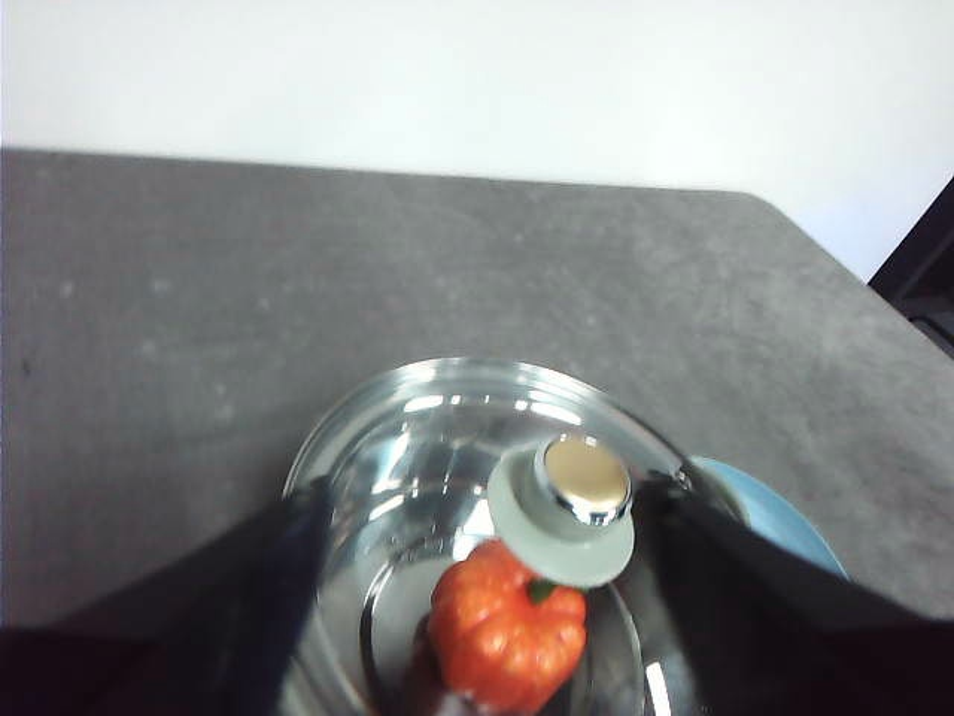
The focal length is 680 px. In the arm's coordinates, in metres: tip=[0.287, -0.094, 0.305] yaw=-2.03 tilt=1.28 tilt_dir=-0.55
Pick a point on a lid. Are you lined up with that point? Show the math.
Lid: at (403, 449)
Spot straight below the gripper: below the picture
Offset right in the picture ≈ 0.002 m
Offset up in the picture ≈ 0.176 m
Picture right, in the arm's axes = (cos(yaw), sin(yaw)) = (cos(-2.03), sin(-2.03)) = (-0.443, -0.896)
Picture up, in the arm's axes = (-sin(yaw), cos(yaw)) = (0.896, -0.443)
Move = offset right * picture right + offset up * picture up = 0.002 * (-0.443, -0.896) + 0.176 * (0.896, -0.443) = (0.157, -0.080) m
Target = tip + move = (0.287, -0.094) + (0.157, -0.080) = (0.444, -0.174) m
Distance to move = sqrt(0.157^2 + (-0.080)^2) = 0.176 m
Lined up (within 0.02 m)? 0.176 >= 0.02, so no
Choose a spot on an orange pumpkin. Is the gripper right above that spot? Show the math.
Orange pumpkin: at (498, 634)
Spot straight below the gripper: below the picture
Offset right in the picture ≈ 0.058 m
Offset up in the picture ≈ 0.081 m
Picture right, in the arm's axes = (cos(yaw), sin(yaw)) = (cos(-2.03), sin(-2.03)) = (-0.443, -0.896)
Picture up, in the arm's axes = (-sin(yaw), cos(yaw)) = (0.896, -0.443)
Move = offset right * picture right + offset up * picture up = 0.058 * (-0.443, -0.896) + 0.081 * (0.896, -0.443) = (0.047, -0.088) m
Target = tip + move = (0.287, -0.094) + (0.047, -0.088) = (0.334, -0.182) m
Distance to move = sqrt(0.047^2 + (-0.088)^2) = 0.100 m
Lined up (within 0.02 m)? 0.100 >= 0.02, so no
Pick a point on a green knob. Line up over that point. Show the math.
Green knob: at (576, 500)
Spot straight below the gripper: below the picture
Offset right in the picture ≈ 0.063 m
Offset up in the picture ≈ 0.091 m
Picture right, in the arm's axes = (cos(yaw), sin(yaw)) = (cos(-2.03), sin(-2.03)) = (-0.443, -0.896)
Picture up, in the arm's axes = (-sin(yaw), cos(yaw)) = (0.896, -0.443)
Move = offset right * picture right + offset up * picture up = 0.063 * (-0.443, -0.896) + 0.091 * (0.896, -0.443) = (0.054, -0.097) m
Target = tip + move = (0.287, -0.094) + (0.054, -0.097) = (0.341, -0.191) m
Distance to move = sqrt(0.054^2 + (-0.097)^2) = 0.111 m
Already lined up (within 0.02 m)? 0.111 >= 0.02, so no
